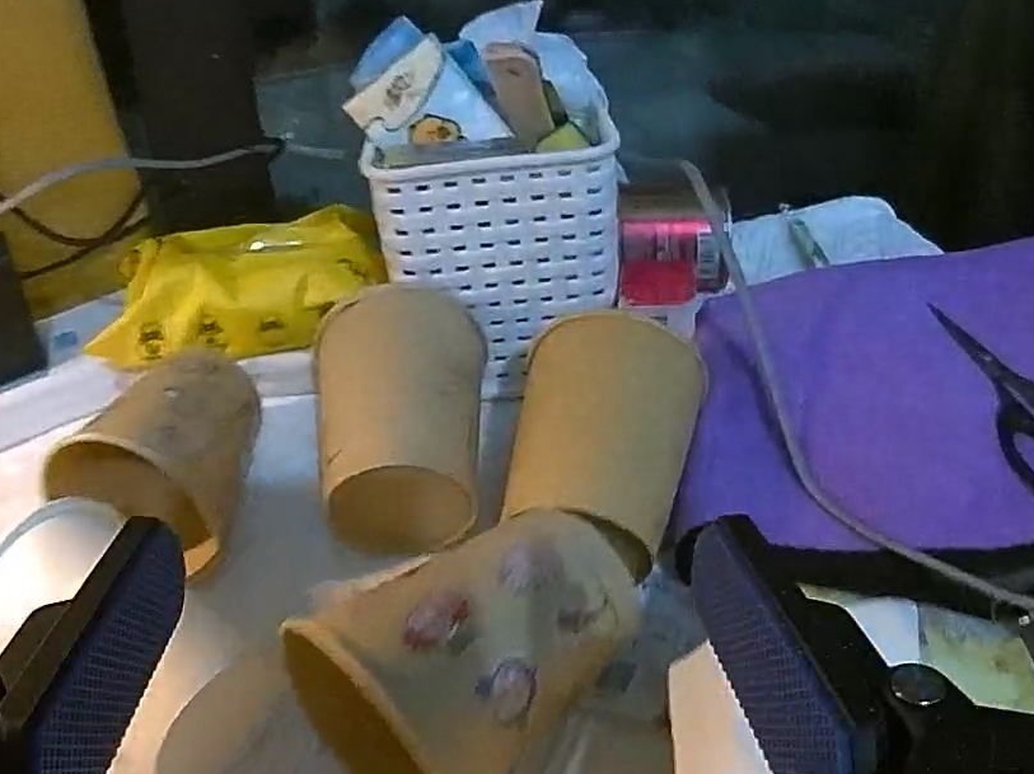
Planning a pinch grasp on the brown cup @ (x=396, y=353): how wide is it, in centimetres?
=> 5.7 cm
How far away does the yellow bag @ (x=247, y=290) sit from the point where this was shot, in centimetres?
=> 34.3 cm
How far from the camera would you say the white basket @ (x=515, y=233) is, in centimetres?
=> 30.5 cm
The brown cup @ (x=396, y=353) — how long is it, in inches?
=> 3.9 in
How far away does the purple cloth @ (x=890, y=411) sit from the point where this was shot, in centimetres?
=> 26.0 cm
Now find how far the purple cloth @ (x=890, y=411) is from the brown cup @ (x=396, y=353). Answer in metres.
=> 0.190 m
